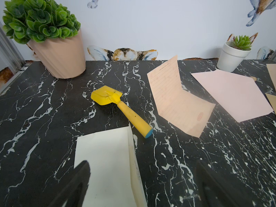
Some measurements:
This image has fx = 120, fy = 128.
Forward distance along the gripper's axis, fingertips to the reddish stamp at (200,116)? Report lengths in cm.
Still 19.0 cm.

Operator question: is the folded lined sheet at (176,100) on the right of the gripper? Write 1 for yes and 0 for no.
1

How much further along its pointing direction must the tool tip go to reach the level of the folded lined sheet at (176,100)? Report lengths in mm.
Approx. 241 mm.

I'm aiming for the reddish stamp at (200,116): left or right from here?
Pretty sure it's right.

